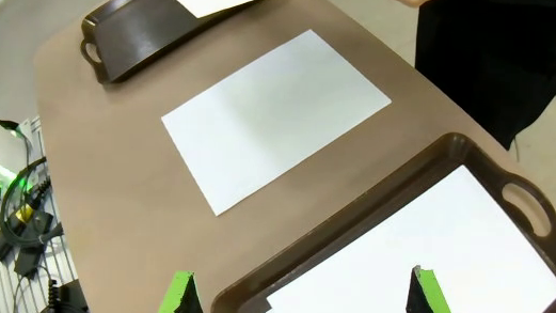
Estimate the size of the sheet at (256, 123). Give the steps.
Actual size ≈ 29.4 cm
Endpoints: (188, 167), (350, 64)
Apparent size = √((350 − 188)² + (167 − 64)²) = 192 px
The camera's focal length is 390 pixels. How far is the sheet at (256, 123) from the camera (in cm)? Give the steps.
Depth = focal length × actual size / apparent size = 390 × 29.4 / 192 = 59.7 cm
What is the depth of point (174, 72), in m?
0.644
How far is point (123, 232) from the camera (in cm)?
50.5
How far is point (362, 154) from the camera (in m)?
0.513
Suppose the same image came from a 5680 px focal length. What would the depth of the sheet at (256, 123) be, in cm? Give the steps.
Depth = focal length × actual size / apparent size = 5680 × 29.4 / 192 = 869.8 cm
